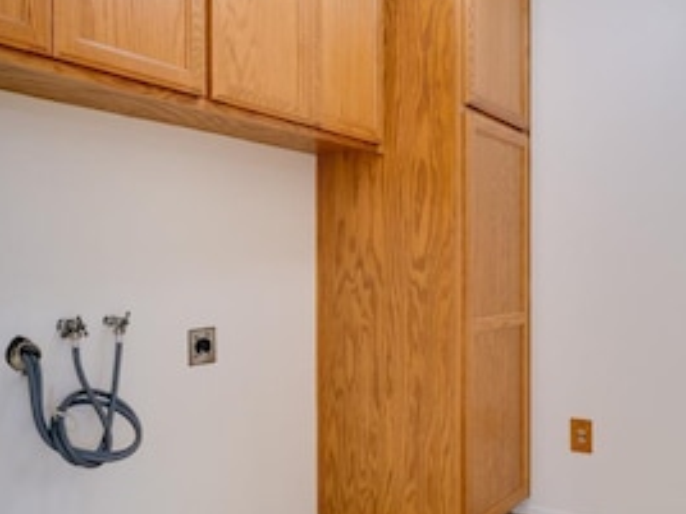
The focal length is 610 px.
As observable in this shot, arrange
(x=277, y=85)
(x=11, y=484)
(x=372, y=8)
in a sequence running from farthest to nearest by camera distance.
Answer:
(x=372, y=8), (x=277, y=85), (x=11, y=484)

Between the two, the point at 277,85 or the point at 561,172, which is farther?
the point at 561,172

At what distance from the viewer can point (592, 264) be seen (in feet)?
7.59

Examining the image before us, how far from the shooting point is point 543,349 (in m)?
2.41

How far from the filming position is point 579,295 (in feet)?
7.67

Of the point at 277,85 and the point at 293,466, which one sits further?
the point at 293,466

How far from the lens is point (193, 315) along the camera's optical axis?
6.15ft

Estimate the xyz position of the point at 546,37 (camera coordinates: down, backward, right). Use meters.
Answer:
(-0.89, -2.42, 0.83)

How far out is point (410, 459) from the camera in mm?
2045

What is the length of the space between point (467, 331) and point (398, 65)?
0.94 m

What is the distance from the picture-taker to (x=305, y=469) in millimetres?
2246

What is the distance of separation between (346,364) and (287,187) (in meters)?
0.67

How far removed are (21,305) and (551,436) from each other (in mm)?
1936

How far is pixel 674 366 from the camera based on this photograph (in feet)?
7.05

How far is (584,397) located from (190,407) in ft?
4.89

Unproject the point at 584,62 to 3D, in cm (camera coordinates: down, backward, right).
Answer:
(-76, -234, 96)

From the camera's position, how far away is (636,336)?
222 centimetres

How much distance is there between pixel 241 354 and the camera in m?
2.02

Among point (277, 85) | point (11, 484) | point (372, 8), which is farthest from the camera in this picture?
point (372, 8)

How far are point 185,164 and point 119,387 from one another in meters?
0.67

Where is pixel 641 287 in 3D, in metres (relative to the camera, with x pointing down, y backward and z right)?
(0.12, -2.21, 1.13)

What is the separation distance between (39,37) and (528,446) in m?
2.17

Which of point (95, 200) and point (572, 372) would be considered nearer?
point (95, 200)
